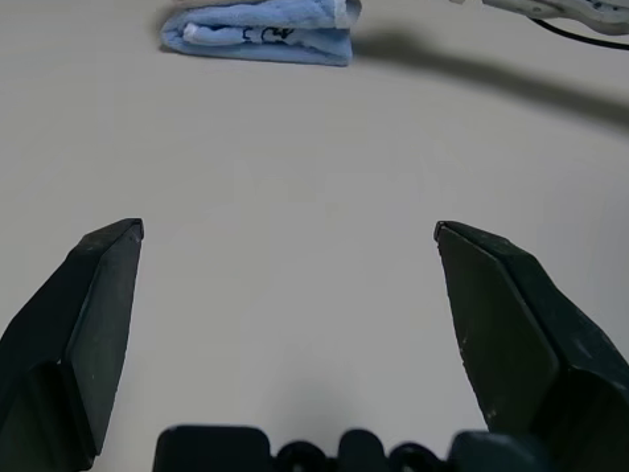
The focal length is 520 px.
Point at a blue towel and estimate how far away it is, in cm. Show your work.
Location: (300, 25)
Edges: (180, 11), (353, 24)
Size in pixels = sqrt((353 - 180)**2 + (24 - 11)**2) = 173 px
True size ~ 15.0 cm
Depth = focal length * true size / size in pixels = 520 * 15.0 / 173 = 45.1 cm
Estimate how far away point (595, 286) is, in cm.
24.3
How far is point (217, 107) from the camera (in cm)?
39.0
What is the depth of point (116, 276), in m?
0.106
